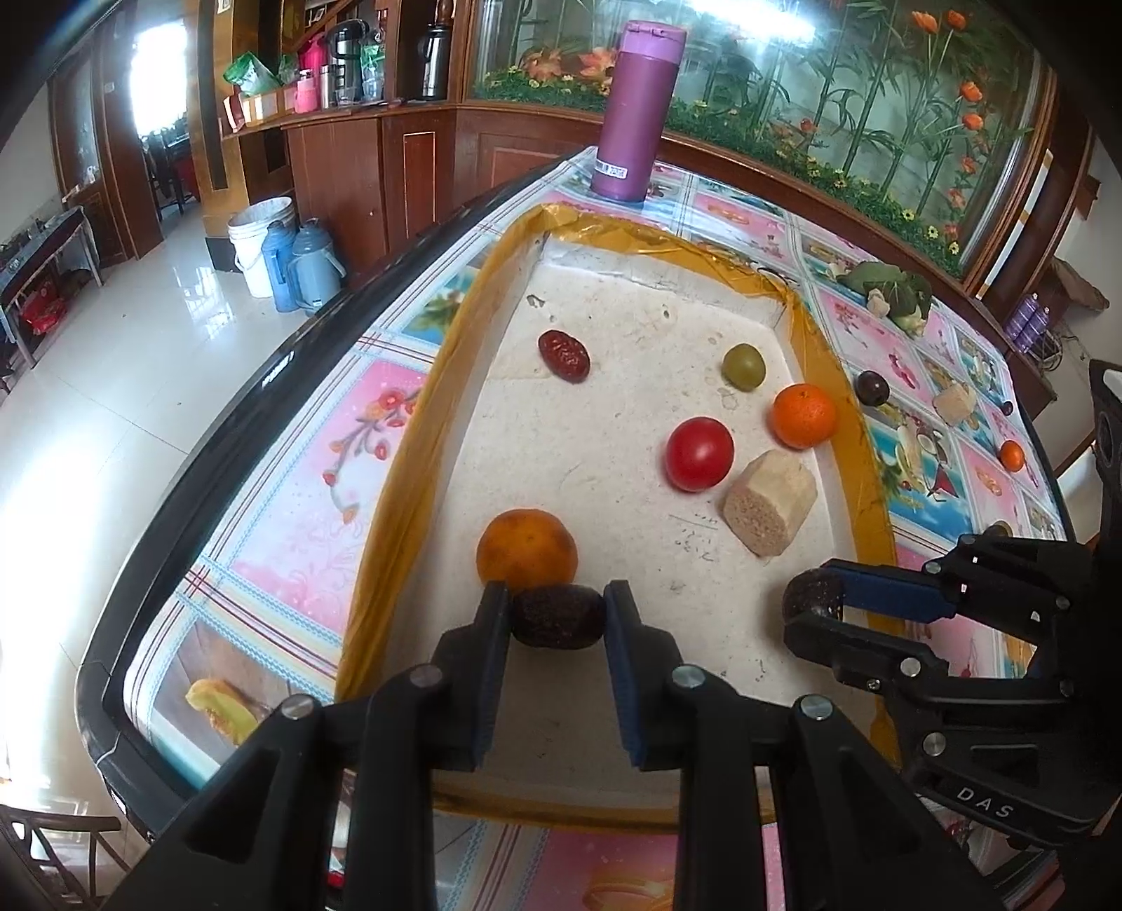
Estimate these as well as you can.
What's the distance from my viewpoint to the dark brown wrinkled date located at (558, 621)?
0.111m

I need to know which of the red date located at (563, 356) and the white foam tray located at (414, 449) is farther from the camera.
The red date

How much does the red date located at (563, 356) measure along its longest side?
0.031m

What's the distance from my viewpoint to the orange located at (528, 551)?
0.124m

